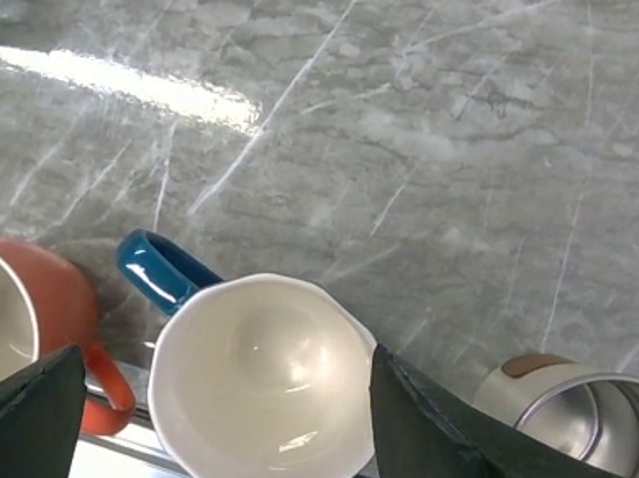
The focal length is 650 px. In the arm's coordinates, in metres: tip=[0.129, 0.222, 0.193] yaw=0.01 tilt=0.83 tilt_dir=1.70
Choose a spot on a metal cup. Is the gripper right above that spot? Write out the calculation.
Metal cup: at (621, 424)
Going straight down, the gripper lands at: (285, 302)
Offset right in the image ~ 0.159 m
Offset up in the image ~ -0.056 m
Image right, in the arm's axes = (cos(yaw), sin(yaw)) = (cos(0.01), sin(0.01)) = (1.000, 0.010)
Image up, in the arm's axes = (-sin(yaw), cos(yaw)) = (-0.010, 1.000)
Move = offset right * image right + offset up * image up = 0.159 * (1.000, 0.010) + (-0.056) * (-0.010, 1.000) = (0.160, -0.054) m
Target = tip + move = (0.129, 0.222) + (0.160, -0.054) = (0.289, 0.168) m
Length of the move = sqrt(0.160**2 + (-0.054)**2) = 0.169 m
Lined up (within 0.02 m)? 0.169 >= 0.02, so no
